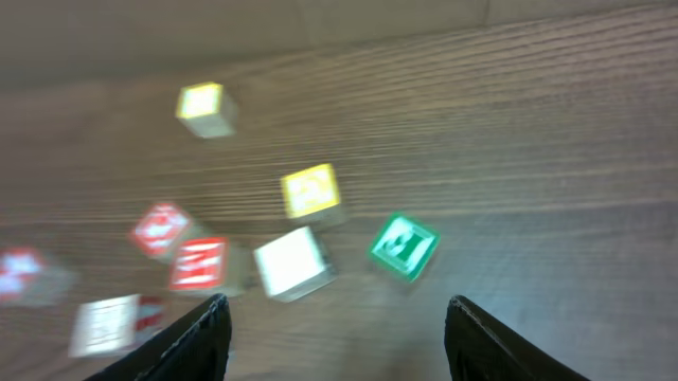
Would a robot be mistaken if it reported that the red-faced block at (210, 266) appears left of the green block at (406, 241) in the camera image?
No.
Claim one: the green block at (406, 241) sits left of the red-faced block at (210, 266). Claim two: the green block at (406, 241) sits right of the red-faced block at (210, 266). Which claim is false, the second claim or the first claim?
The first claim.
